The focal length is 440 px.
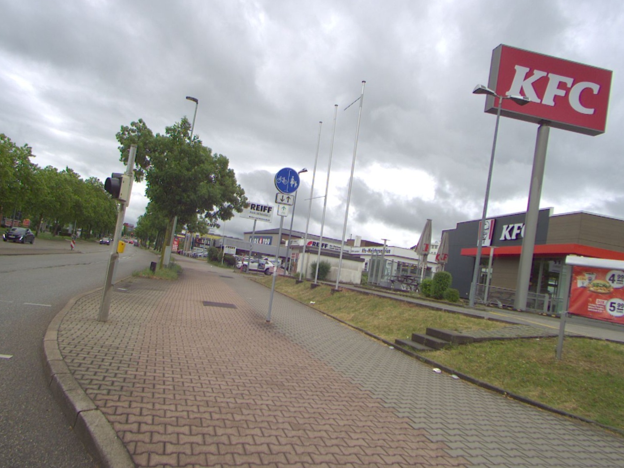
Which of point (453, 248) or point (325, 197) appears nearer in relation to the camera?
point (325, 197)

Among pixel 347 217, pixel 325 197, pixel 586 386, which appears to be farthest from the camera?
pixel 325 197

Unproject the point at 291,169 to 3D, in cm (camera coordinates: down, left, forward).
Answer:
(-144, 50, 1034)

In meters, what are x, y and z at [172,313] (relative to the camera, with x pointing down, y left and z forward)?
(1.66, 3.04, 9.34)

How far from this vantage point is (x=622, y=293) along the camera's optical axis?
7.21 m

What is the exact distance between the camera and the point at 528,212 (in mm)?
27648

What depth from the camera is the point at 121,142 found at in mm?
28642

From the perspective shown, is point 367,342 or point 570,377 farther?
point 367,342

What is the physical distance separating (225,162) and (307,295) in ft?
43.5

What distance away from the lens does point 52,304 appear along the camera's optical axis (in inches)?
342

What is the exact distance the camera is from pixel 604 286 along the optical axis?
24.0 feet

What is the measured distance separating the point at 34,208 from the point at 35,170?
532 inches

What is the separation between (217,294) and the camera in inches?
636

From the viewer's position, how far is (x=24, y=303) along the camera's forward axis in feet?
27.6

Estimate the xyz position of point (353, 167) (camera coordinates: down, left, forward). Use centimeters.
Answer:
(-253, -161, 1795)

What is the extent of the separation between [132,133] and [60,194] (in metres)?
44.3

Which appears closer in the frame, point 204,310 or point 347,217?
point 204,310

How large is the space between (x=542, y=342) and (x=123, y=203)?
8023 mm

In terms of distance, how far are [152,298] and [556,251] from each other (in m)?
20.3

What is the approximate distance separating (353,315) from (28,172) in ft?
176

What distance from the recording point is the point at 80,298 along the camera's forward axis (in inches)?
370

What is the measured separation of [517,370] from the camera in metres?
7.06

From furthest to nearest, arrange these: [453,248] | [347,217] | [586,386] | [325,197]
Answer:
[453,248] → [325,197] → [347,217] → [586,386]
